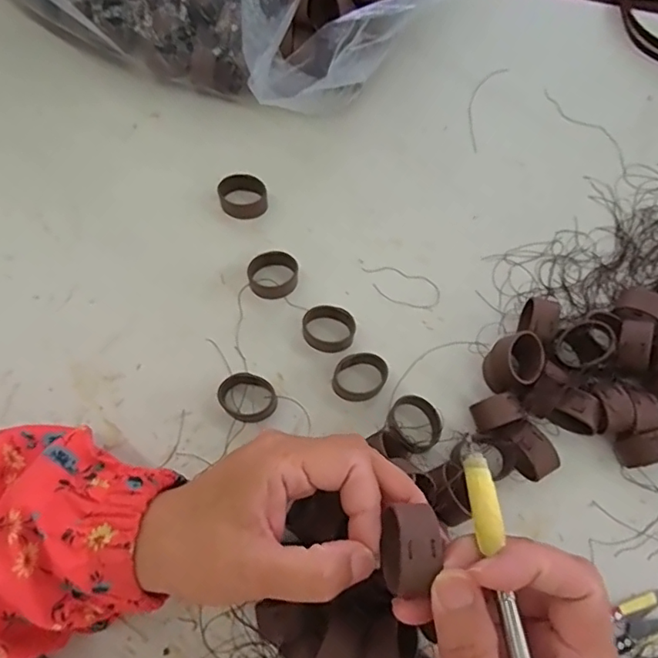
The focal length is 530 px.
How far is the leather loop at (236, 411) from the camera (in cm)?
34.1
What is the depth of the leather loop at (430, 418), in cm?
34.1
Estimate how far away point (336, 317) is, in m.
0.351
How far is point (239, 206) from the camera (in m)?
0.390
